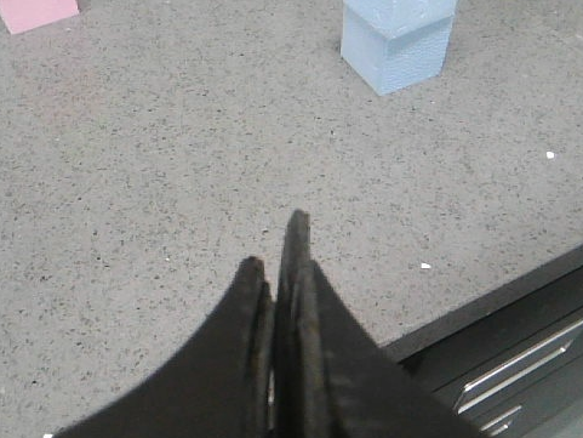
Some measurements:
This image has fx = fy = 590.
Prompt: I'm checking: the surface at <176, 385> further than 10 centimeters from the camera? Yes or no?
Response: no

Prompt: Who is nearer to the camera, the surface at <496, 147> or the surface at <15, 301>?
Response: the surface at <15, 301>

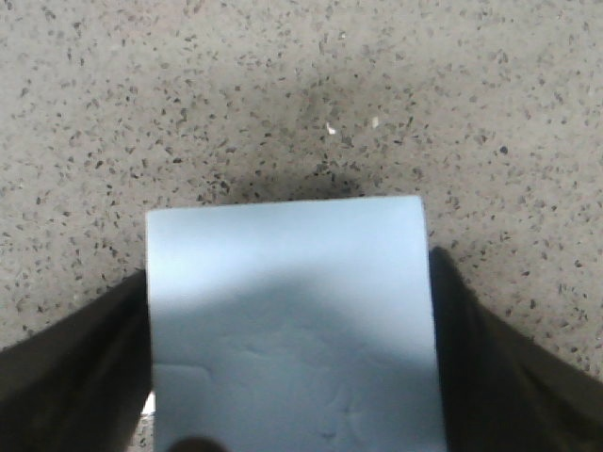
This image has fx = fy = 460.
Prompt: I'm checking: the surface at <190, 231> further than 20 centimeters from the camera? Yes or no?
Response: no

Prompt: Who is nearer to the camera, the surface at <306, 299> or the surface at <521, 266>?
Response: the surface at <306, 299>

